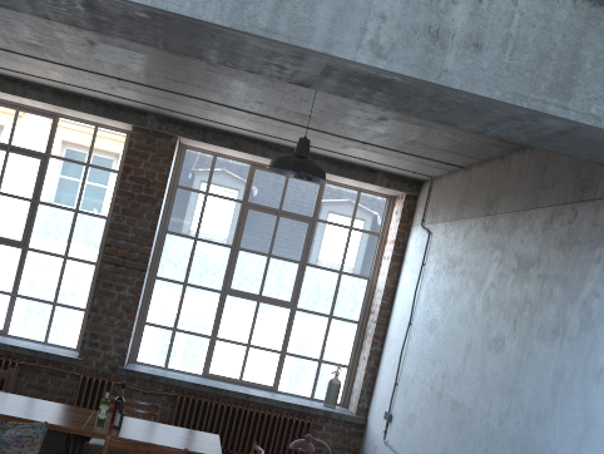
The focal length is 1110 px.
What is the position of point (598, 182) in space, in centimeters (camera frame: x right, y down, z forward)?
(203, -31, 750)

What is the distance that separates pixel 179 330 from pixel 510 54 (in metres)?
9.48

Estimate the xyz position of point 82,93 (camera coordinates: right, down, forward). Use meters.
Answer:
(-2.56, -1.56, 13.43)

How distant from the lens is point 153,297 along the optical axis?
14490 millimetres

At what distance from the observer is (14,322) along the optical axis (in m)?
14.3

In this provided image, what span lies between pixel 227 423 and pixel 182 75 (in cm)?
492

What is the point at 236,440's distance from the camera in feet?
44.4

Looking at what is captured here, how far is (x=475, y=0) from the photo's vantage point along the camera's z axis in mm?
5637

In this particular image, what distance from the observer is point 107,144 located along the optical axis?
571 inches

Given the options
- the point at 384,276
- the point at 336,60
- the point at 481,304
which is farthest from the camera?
the point at 384,276

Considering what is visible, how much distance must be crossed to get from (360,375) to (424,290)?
2.34 metres

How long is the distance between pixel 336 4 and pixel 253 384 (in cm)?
956

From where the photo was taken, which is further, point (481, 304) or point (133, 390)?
point (133, 390)

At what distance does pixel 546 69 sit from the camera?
566 cm

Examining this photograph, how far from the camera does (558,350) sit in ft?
24.6

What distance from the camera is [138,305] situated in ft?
44.9

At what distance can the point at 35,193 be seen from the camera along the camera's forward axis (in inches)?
566

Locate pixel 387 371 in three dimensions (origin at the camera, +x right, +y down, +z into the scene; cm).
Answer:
(103, 174, 1328)

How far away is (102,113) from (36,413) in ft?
18.9

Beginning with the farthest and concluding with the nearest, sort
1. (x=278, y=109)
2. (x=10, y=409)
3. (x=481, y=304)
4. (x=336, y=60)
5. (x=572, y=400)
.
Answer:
(x=278, y=109)
(x=481, y=304)
(x=10, y=409)
(x=572, y=400)
(x=336, y=60)

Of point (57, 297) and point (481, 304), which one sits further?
point (57, 297)

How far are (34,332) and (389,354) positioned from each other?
14.8 feet

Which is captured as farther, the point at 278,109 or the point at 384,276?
the point at 384,276
